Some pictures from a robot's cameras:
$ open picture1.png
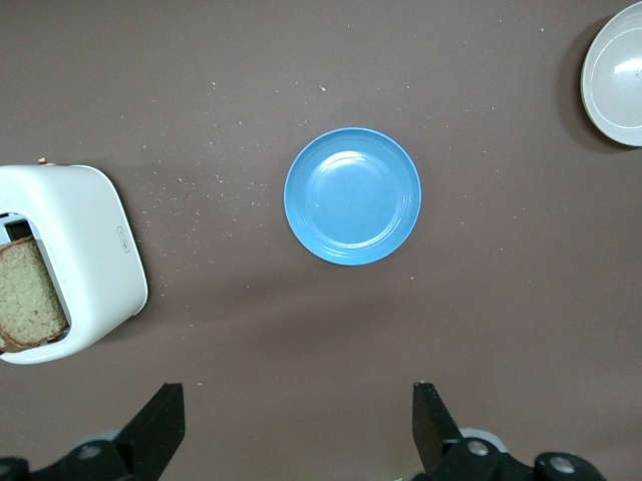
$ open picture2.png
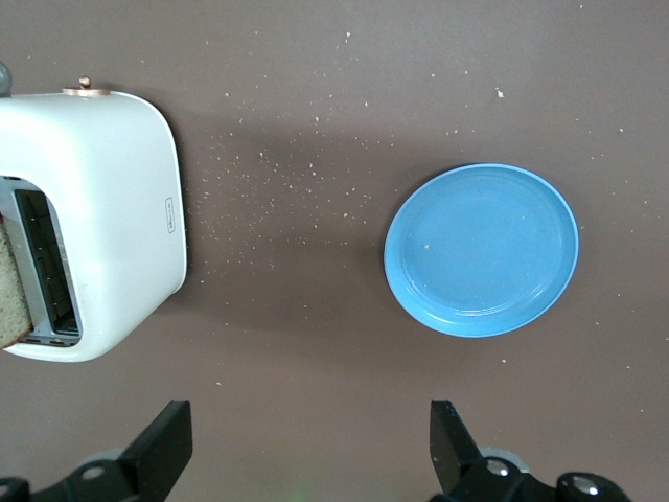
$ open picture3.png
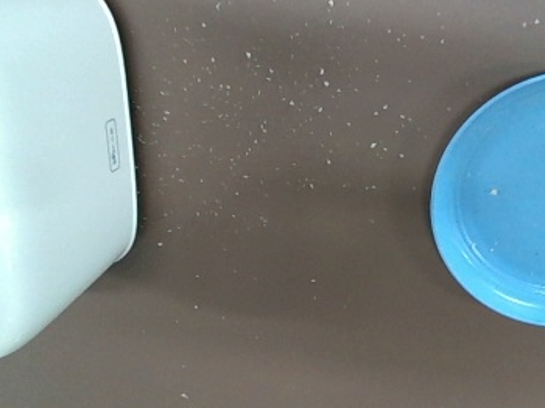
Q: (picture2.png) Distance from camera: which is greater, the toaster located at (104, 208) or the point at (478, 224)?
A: The point at (478, 224) is the farther one.
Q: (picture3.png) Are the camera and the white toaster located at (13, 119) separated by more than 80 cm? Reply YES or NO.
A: NO
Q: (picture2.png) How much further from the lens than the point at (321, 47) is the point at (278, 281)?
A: That's about 10.4 cm.
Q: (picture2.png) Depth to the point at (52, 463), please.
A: The depth is 66.7 cm.
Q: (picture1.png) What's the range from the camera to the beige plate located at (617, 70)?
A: Estimated at 55.8 cm.
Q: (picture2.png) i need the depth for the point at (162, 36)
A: Depth: 39.4 cm.
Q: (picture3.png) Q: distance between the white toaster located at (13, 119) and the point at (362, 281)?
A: Looks like 27.9 cm.
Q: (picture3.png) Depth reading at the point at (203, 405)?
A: Roughly 58.1 cm from the viewpoint.
